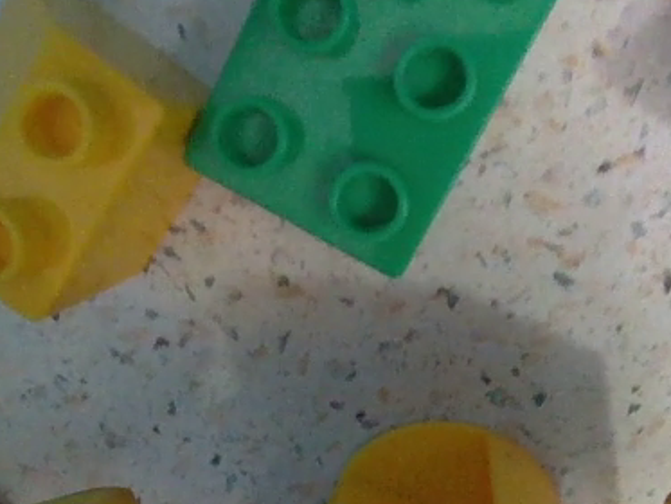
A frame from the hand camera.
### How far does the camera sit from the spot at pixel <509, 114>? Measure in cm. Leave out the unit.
10.0

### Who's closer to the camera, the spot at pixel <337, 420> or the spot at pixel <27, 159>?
spot at pixel <27, 159>

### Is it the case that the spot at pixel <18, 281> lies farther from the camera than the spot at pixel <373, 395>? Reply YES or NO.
NO.

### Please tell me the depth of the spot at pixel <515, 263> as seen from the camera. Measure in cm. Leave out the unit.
10.3

